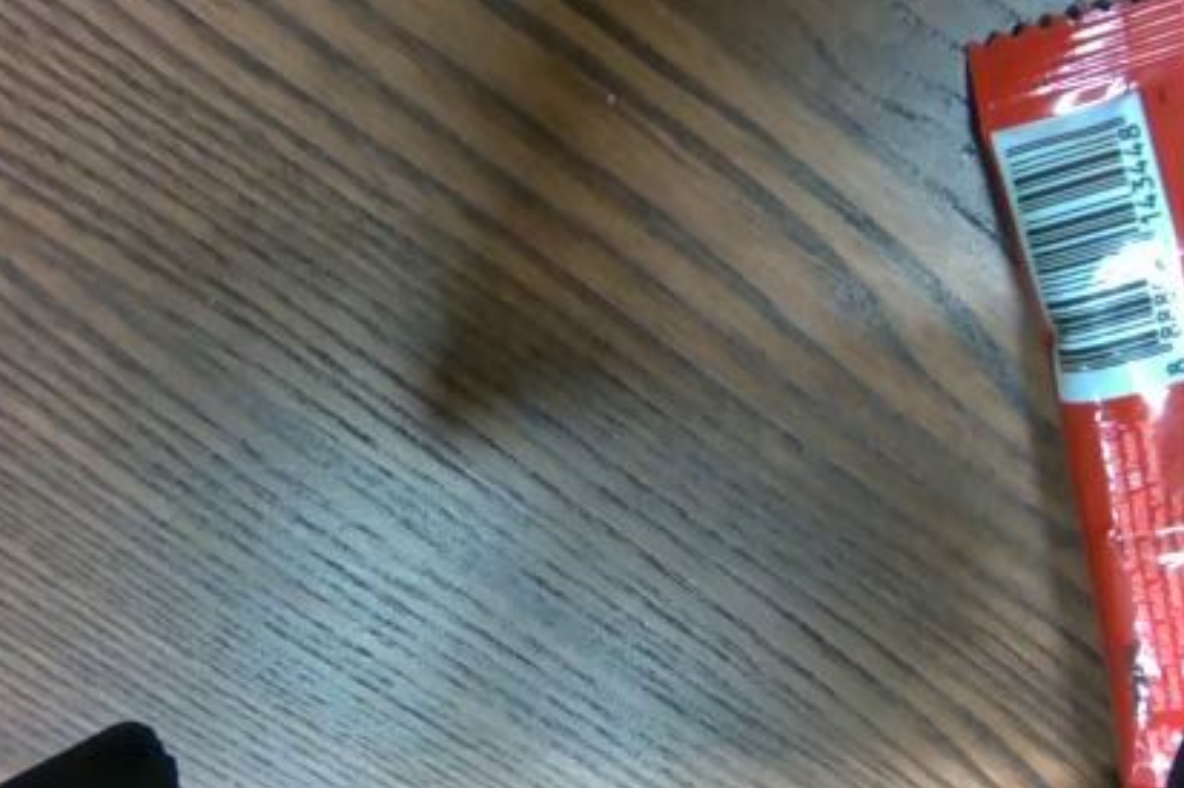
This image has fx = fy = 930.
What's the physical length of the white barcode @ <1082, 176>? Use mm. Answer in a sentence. The maximum extent of the white barcode @ <1082, 176> is roughly 33 mm.
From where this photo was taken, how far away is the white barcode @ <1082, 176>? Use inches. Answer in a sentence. The estimated depth of the white barcode @ <1082, 176> from the camera is 4.1 in.
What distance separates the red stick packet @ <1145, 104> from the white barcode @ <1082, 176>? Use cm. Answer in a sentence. The real-world distance between the red stick packet @ <1145, 104> and the white barcode @ <1082, 176> is approximately 0.9 cm.
